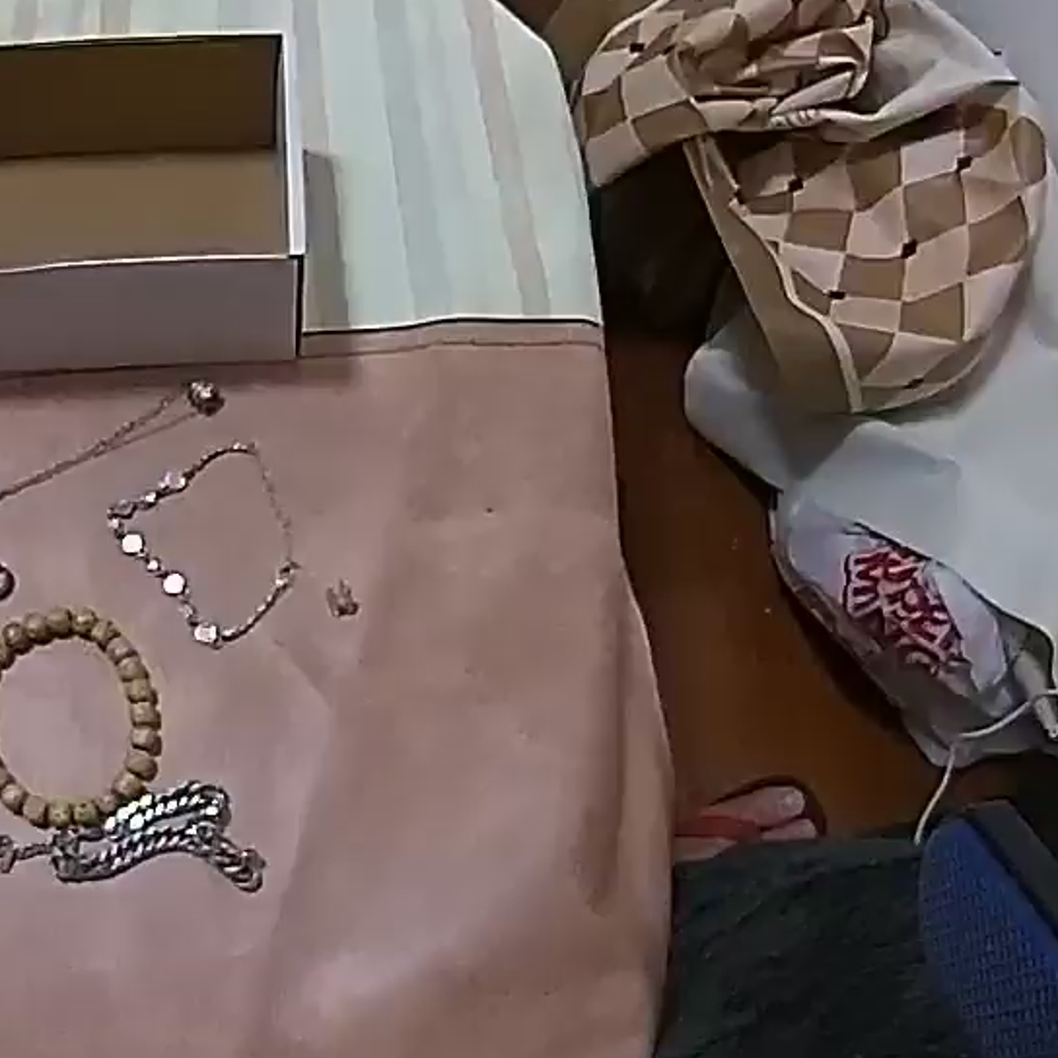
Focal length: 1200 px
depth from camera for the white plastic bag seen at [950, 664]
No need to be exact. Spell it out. seven hundred fifty-one millimetres
